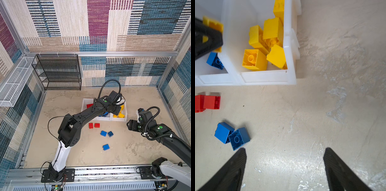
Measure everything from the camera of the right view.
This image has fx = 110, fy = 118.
I need the distance between the fingertips and the containers at column 216, row 80. Use a full sentence.
=> The gap between the jaw tips and the containers at column 216, row 80 is about 0.222 metres.
